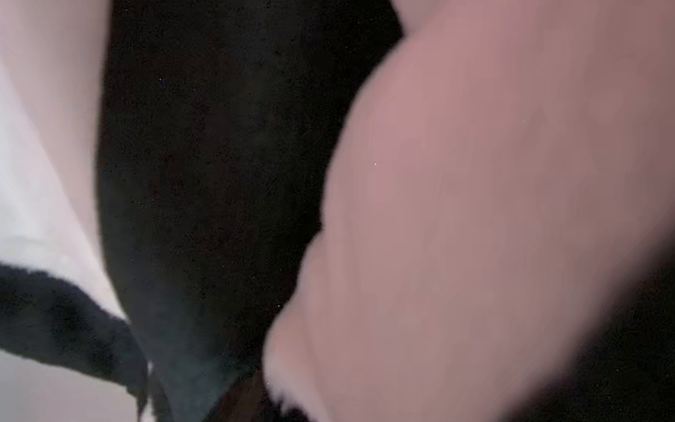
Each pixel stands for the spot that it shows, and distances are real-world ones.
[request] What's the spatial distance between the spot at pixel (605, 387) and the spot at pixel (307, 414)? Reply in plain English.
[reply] Estimated: 5.0 centimetres.
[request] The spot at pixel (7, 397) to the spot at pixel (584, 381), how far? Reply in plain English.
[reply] My estimate is 31.8 centimetres.
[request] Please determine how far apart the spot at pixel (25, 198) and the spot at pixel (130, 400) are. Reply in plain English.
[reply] roughly 11.5 centimetres
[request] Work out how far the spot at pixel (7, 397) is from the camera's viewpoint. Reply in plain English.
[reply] Somewhere near 30.4 centimetres.
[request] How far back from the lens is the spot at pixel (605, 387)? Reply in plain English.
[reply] Maybe 5.2 centimetres.
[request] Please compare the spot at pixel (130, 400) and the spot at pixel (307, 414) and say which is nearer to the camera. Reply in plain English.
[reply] The spot at pixel (307, 414) is the nearer one.
